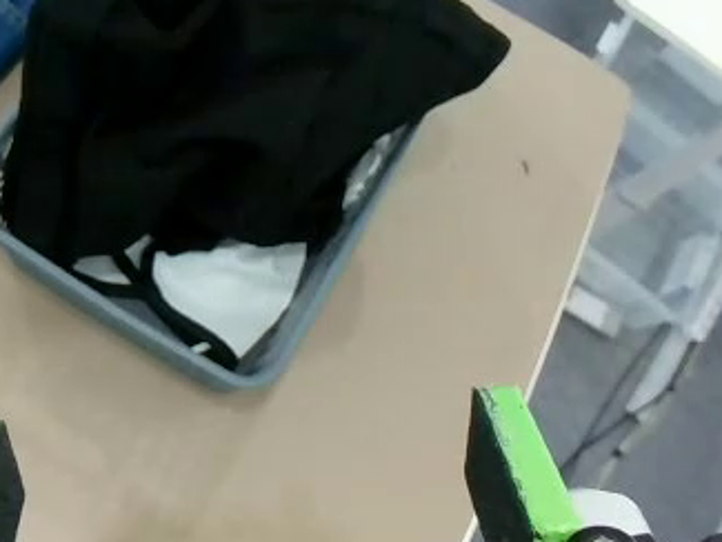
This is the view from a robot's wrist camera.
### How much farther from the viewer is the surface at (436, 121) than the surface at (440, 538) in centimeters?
9.2 centimeters

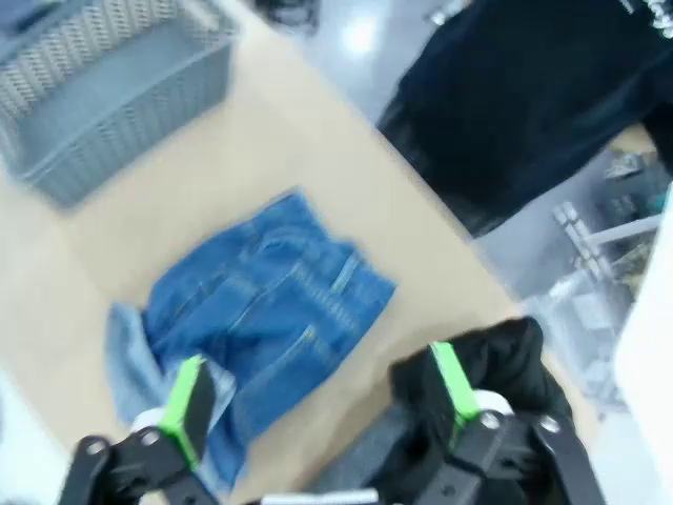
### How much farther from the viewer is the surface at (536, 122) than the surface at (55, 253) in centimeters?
6.3 centimeters

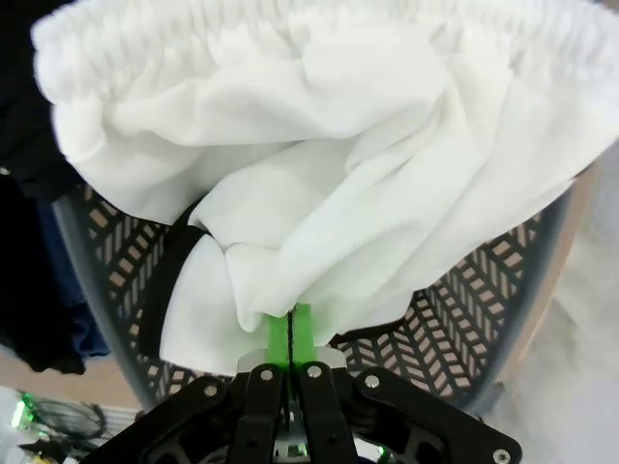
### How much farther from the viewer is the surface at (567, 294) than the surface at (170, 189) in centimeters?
111.0 centimeters

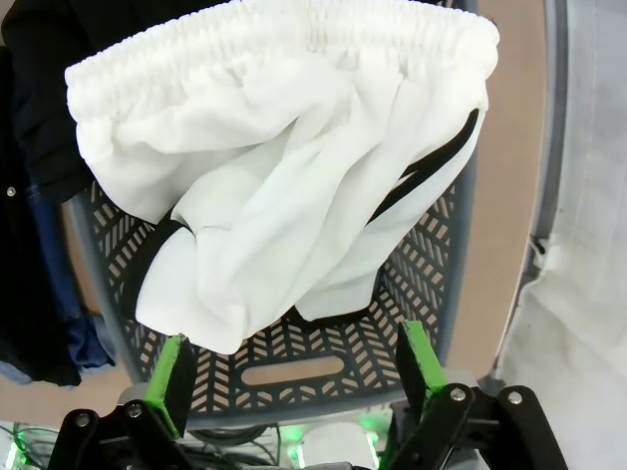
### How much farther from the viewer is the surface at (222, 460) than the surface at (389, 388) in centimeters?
36.2 centimeters

